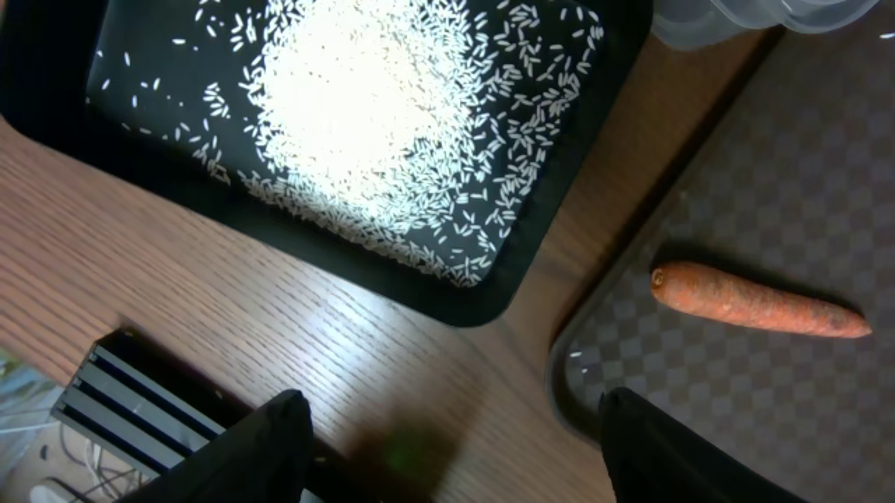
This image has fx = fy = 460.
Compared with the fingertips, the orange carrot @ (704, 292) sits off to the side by 13.3 cm to the right.
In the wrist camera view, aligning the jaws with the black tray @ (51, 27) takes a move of 19.7 cm to the left and 7.4 cm up.
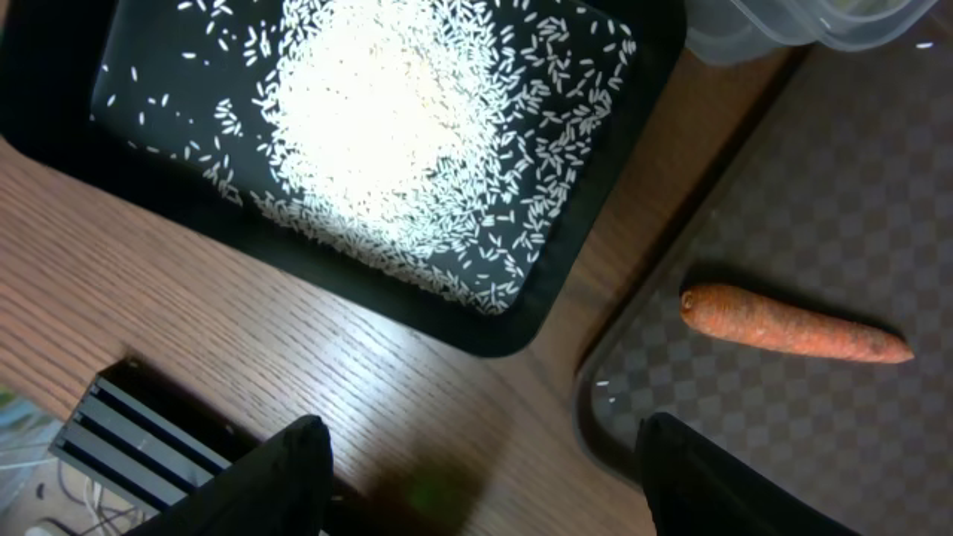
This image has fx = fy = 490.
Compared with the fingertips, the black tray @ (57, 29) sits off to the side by 19.7 cm to the left.
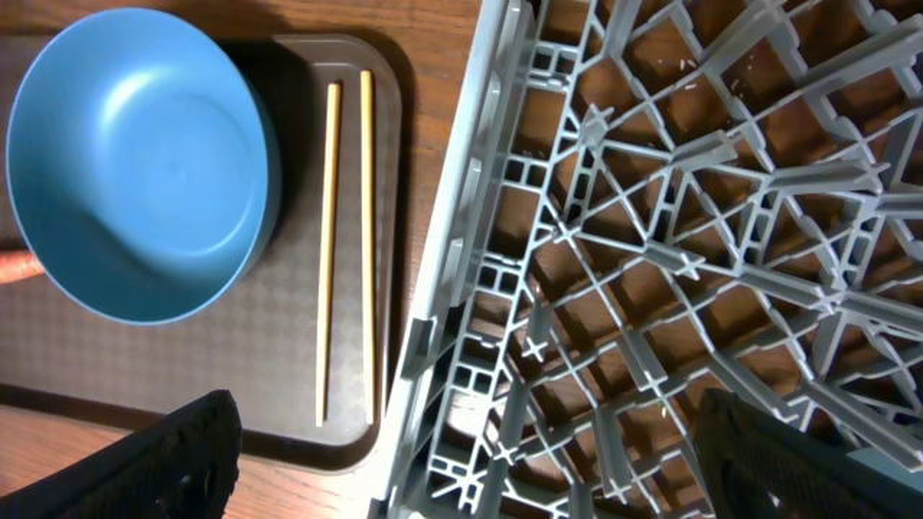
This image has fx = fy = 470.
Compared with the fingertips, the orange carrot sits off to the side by 34.3 cm to the left.
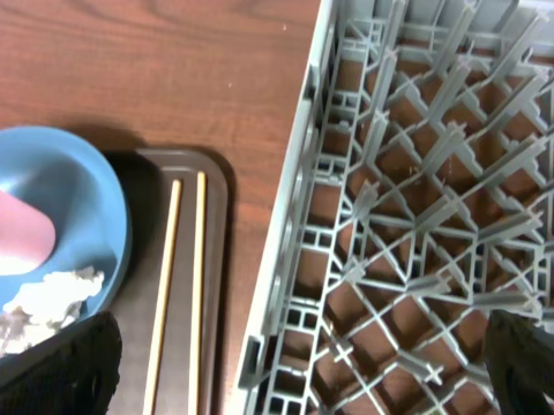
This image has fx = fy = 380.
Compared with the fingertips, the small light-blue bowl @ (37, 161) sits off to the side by 24.0 cm to the left.
